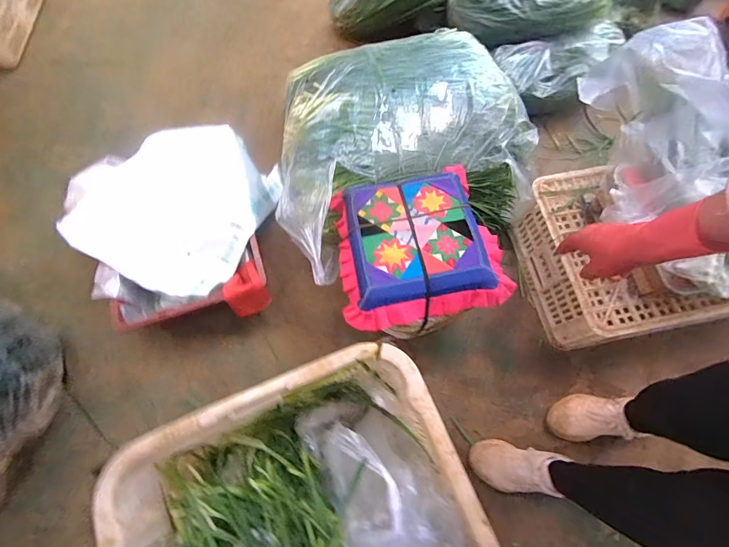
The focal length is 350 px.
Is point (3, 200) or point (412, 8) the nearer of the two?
point (3, 200)

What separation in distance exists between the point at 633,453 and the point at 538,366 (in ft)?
0.799

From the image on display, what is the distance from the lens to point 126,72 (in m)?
1.155

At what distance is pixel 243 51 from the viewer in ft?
3.868

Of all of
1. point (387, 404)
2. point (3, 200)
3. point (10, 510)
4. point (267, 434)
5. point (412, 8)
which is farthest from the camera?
point (412, 8)

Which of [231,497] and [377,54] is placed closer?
[231,497]

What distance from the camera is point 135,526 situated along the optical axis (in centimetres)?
49.2

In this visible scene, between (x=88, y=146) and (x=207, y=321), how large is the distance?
66.7cm

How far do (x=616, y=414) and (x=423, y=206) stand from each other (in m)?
0.588

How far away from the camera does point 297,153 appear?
0.802 metres

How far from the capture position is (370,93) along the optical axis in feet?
2.829

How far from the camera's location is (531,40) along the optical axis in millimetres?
1026

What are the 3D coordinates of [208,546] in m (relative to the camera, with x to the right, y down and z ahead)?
(-0.231, 0.405, 0.525)

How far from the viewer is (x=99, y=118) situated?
1090 mm

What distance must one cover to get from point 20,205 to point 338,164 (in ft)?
2.871

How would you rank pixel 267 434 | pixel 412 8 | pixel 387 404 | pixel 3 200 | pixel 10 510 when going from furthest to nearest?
pixel 412 8 → pixel 3 200 → pixel 10 510 → pixel 267 434 → pixel 387 404

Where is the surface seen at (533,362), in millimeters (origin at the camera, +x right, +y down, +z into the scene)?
(418, 220, 878)

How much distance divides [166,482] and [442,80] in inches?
39.44

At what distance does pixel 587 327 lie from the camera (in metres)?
0.750

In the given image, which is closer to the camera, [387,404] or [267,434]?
[387,404]

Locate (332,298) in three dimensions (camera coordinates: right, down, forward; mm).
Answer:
(-83, 65, 928)

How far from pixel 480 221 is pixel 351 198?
0.347 meters

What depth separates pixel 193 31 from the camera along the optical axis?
1.214 meters
